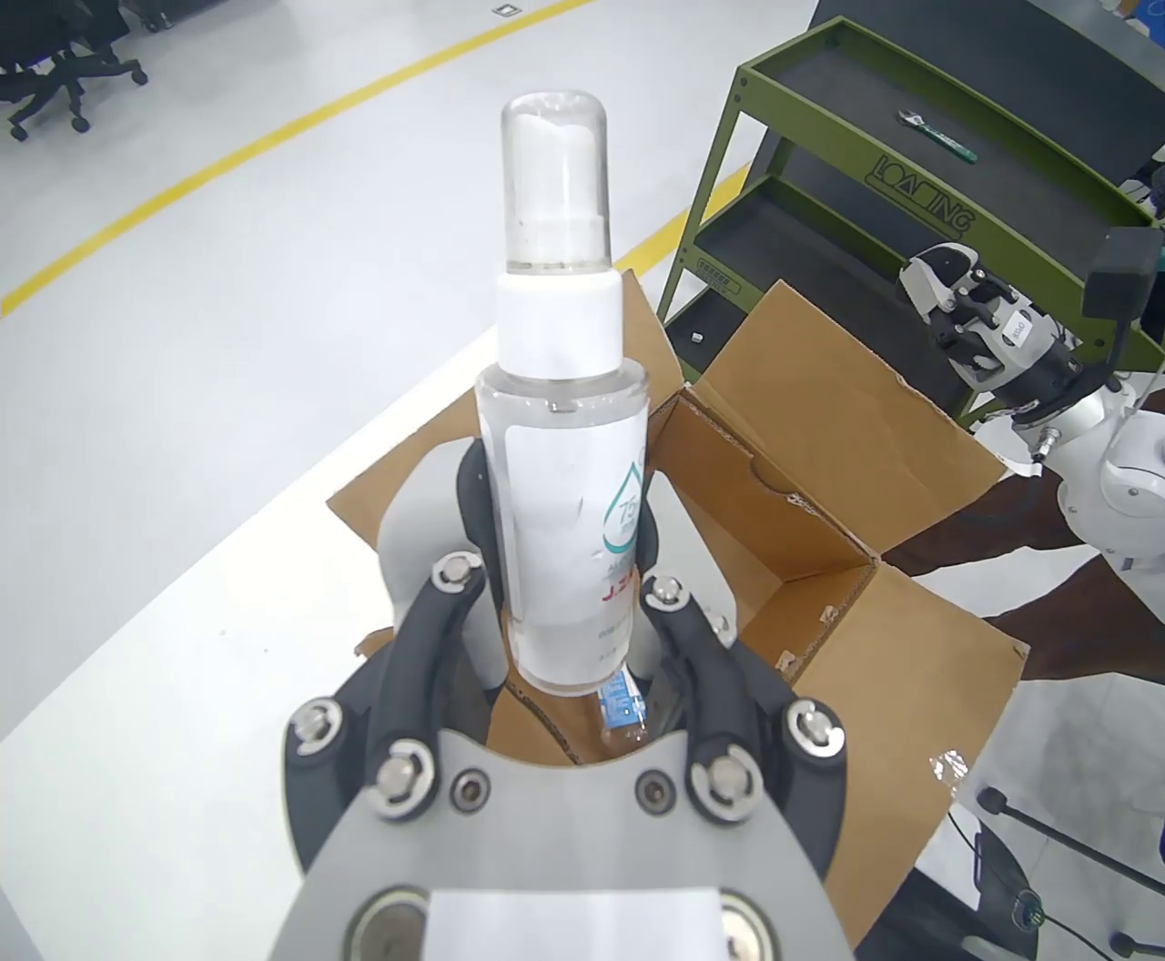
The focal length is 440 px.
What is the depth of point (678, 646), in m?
0.081
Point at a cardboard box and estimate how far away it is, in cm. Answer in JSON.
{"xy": [803, 459], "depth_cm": 38.3}
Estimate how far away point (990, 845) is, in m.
0.660
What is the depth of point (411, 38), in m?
1.910
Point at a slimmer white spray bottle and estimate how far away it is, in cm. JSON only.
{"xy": [560, 401], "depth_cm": 9.4}
